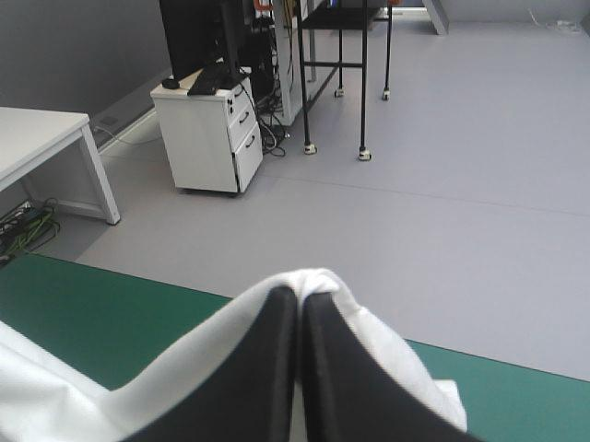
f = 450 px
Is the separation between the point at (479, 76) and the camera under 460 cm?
Yep
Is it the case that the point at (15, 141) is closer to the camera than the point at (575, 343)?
Nope
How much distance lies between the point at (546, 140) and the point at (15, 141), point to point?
~271 cm
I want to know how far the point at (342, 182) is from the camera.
~250 cm
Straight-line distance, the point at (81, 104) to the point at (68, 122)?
~103 cm
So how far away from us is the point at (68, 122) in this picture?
~198 cm
